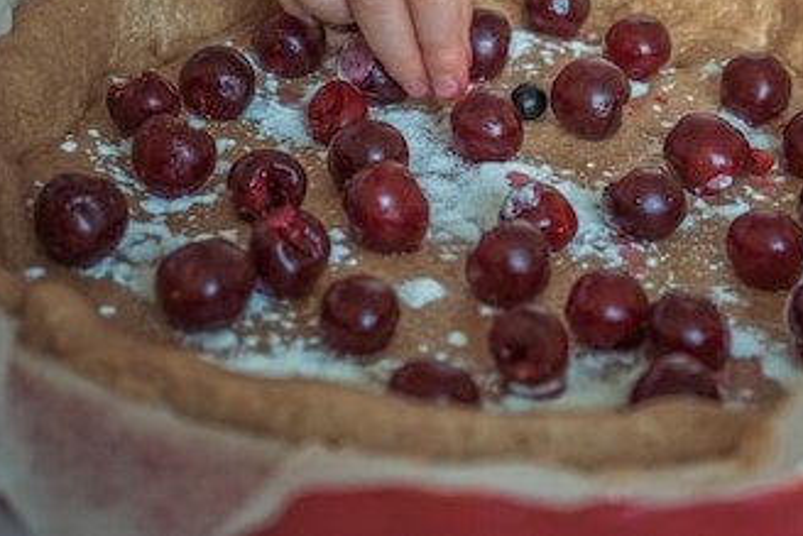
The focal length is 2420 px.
The physical width of the cherry seen at <204, 285> comes out to 2.0 centimeters.
